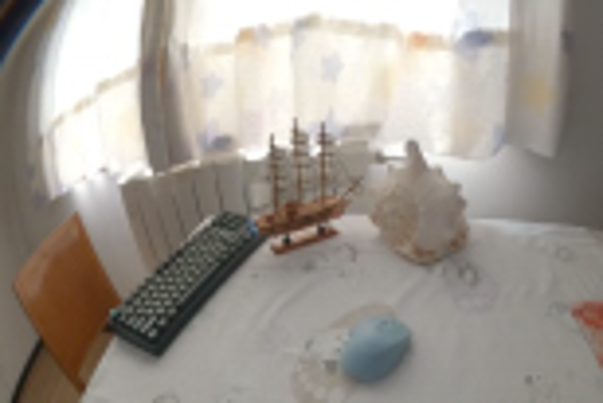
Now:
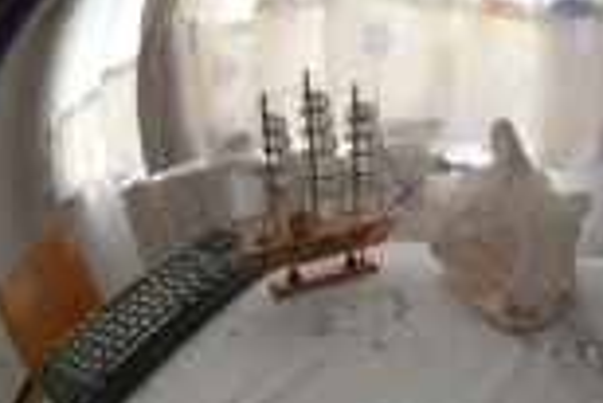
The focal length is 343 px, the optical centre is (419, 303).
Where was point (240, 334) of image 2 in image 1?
[259, 275]
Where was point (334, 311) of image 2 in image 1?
[314, 258]
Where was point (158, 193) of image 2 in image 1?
[155, 187]
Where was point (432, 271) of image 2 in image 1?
[372, 232]
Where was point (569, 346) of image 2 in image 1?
[453, 270]
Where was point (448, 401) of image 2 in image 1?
[381, 298]
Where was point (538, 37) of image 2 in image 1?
[452, 61]
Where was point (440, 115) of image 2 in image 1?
[379, 119]
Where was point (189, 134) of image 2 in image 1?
[187, 140]
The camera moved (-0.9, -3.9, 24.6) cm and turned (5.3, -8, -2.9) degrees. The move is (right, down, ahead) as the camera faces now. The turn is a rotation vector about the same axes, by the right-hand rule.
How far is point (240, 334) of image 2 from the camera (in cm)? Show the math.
Same point in image 1: (259, 275)
Lens distortion: too large to triangulate
Depth ≈ 30.8 cm
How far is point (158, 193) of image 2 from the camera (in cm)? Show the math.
Same point in image 1: (155, 187)
Lens distortion: too large to triangulate
Depth ≈ 61.4 cm
